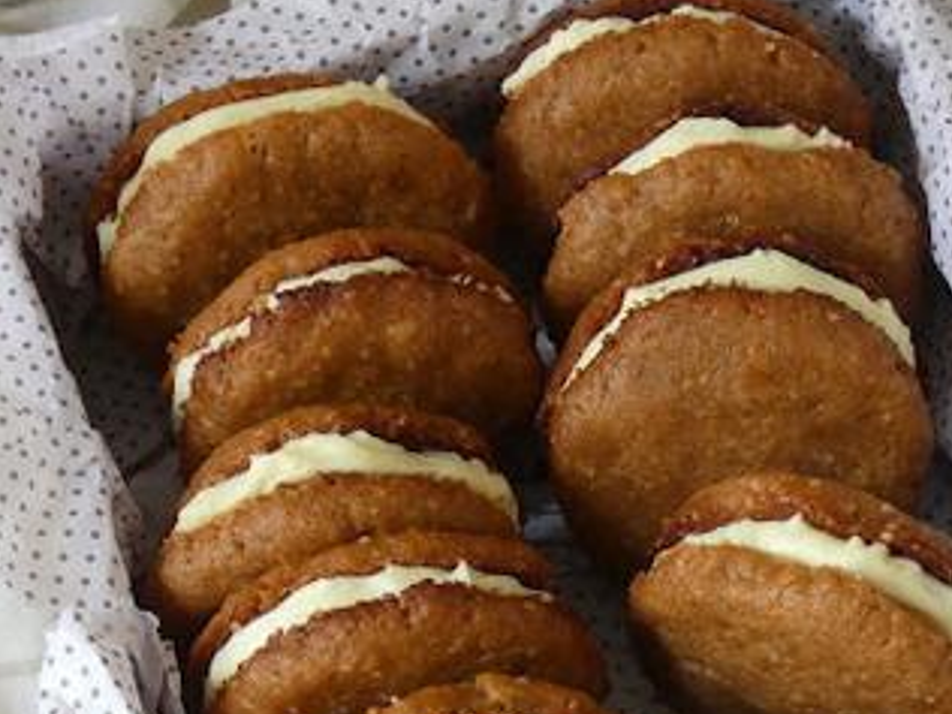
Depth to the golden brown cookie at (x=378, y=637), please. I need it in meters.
~0.534 meters

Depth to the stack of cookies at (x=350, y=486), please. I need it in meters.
~0.551 meters

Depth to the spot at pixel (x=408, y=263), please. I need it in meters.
~0.579 meters

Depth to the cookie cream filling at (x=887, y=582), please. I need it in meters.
~0.531 meters

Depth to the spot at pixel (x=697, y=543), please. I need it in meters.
~0.542 meters

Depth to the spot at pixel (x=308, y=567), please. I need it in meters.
~0.543 meters

